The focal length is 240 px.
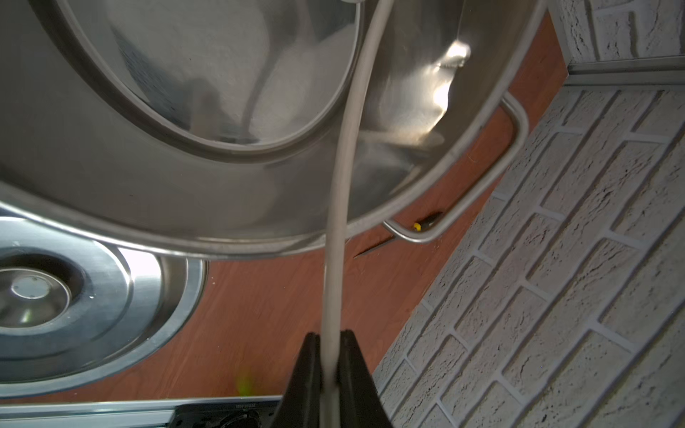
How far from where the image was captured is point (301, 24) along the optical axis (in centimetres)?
22.0

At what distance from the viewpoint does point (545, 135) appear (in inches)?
18.10

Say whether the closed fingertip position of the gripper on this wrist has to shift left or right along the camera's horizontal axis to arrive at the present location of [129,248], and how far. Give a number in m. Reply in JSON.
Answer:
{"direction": "left", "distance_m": 0.071}

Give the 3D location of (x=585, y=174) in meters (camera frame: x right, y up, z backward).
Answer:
(0.417, 0.057, -0.395)

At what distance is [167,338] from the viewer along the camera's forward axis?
282 mm

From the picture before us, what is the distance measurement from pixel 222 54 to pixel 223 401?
434 mm

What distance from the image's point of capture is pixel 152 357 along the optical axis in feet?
0.947

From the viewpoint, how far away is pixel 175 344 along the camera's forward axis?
0.294m

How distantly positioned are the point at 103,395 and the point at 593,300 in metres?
0.650

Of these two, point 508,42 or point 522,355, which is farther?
point 522,355

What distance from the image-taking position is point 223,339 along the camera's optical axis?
1.053 ft

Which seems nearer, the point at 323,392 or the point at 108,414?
the point at 323,392

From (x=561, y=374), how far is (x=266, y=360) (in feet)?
1.411

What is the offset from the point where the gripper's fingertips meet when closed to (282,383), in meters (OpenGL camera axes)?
(-0.087, -0.219, -0.308)

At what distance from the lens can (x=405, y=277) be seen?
439 millimetres

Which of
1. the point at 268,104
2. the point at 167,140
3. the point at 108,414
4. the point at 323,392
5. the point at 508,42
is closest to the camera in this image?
the point at 323,392

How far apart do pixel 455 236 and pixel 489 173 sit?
13.96 inches

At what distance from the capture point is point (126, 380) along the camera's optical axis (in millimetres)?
285

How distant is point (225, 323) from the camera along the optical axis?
31.3 cm

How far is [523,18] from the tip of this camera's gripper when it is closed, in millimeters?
170

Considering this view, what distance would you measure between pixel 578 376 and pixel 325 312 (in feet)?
1.512

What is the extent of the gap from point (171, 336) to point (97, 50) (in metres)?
0.272

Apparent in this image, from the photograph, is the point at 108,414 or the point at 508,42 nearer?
the point at 508,42

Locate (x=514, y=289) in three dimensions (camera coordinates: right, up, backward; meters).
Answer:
(0.316, -0.127, -0.417)

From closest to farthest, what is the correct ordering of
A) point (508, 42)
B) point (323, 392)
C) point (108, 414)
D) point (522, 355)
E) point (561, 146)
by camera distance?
point (323, 392), point (508, 42), point (108, 414), point (522, 355), point (561, 146)

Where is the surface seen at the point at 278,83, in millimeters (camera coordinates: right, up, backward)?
(-53, 115, -230)

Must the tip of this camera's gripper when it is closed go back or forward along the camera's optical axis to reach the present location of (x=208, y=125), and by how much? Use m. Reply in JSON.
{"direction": "forward", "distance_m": 0.125}
